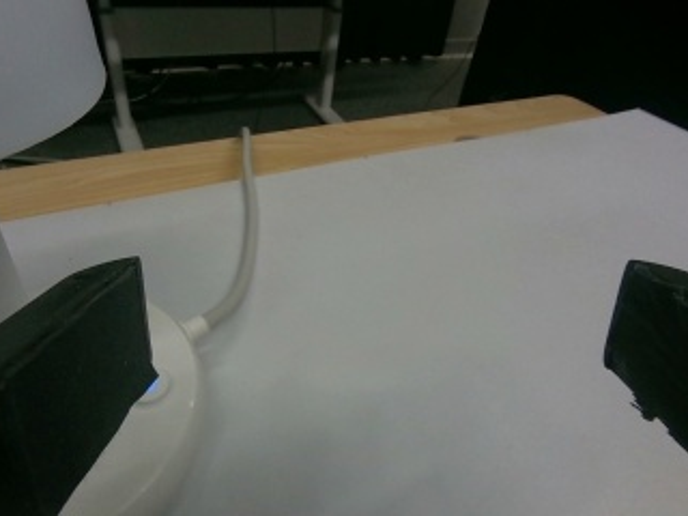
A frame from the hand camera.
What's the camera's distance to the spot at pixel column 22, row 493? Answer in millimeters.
59 millimeters
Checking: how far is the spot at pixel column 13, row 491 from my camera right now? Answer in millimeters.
58 millimeters
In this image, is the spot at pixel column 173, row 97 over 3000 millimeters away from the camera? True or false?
false
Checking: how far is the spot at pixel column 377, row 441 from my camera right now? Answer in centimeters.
20.2 centimeters
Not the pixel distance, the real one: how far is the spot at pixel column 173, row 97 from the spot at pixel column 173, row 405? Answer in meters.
1.781 meters
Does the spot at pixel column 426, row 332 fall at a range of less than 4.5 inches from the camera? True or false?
false
